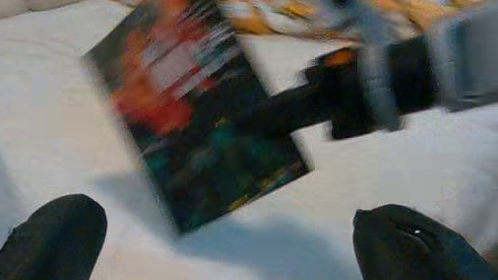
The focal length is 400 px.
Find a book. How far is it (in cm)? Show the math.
Location: (179, 77)
Endpoints: (140, 3), (243, 203)
Size in pixels = √((243 - 140)² + (203 - 3)²) = 225 px
True size ≈ 19.3 cm
Distance from the camera = focal length · true size / size in pixels = 400 · 19.3 / 225 = 34.3 cm
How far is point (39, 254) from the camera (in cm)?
7.1
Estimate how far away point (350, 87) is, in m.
0.267
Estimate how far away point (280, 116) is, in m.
0.297
